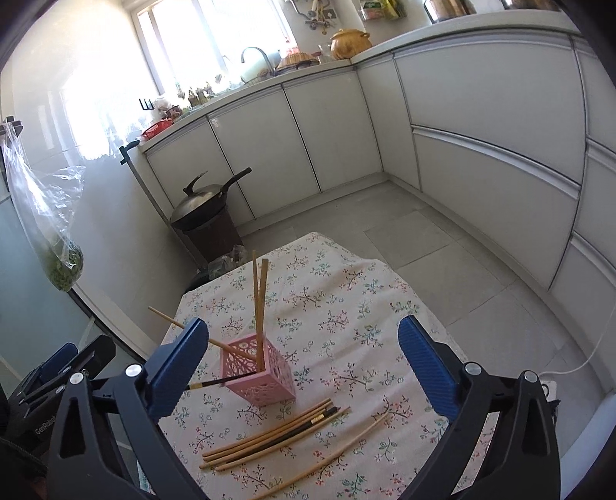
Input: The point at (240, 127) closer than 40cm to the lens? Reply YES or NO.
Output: NO.
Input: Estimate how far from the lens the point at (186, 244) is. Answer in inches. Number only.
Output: 42.4
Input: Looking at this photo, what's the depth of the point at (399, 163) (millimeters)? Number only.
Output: 1073
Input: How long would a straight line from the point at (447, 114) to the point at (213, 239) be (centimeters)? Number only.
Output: 108.6
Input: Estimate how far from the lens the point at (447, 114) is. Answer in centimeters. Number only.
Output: 57.1
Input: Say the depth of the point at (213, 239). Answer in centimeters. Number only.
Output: 105.3
